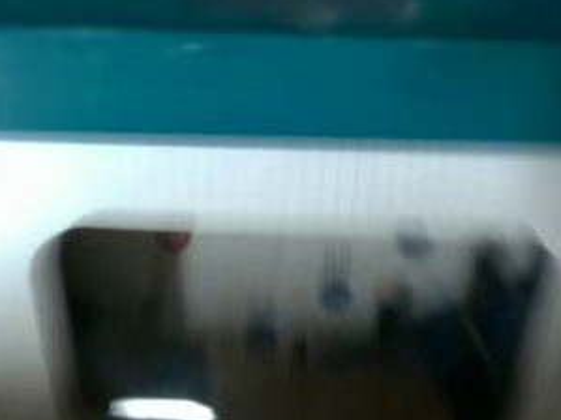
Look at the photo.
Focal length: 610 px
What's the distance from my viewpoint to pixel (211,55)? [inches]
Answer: 1.9 in.
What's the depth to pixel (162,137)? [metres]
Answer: 0.050 m.
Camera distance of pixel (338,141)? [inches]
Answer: 2.0 in.
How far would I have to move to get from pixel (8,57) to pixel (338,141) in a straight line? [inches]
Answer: 1.1 in.
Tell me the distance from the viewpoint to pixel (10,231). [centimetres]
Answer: 5.3 cm.
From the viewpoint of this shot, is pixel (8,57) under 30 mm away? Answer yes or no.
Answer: No.
